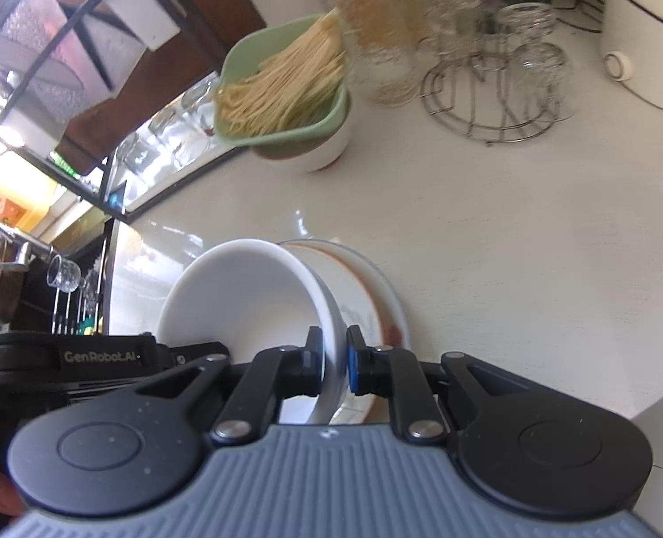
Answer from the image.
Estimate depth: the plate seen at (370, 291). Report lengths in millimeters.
Maybe 236 mm.

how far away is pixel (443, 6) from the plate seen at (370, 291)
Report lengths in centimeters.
The distance is about 30 cm.

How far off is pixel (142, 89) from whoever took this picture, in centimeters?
About 34 cm from the camera.

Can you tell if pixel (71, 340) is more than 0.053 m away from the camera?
Yes.

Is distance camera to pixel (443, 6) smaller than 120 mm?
No.

